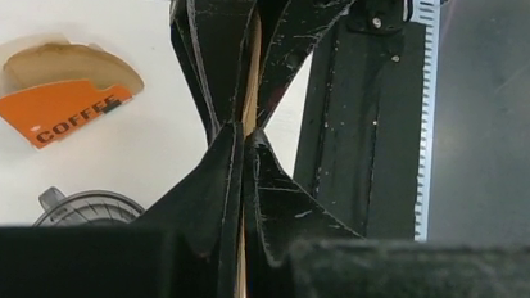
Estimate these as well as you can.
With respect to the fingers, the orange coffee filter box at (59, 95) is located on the left.
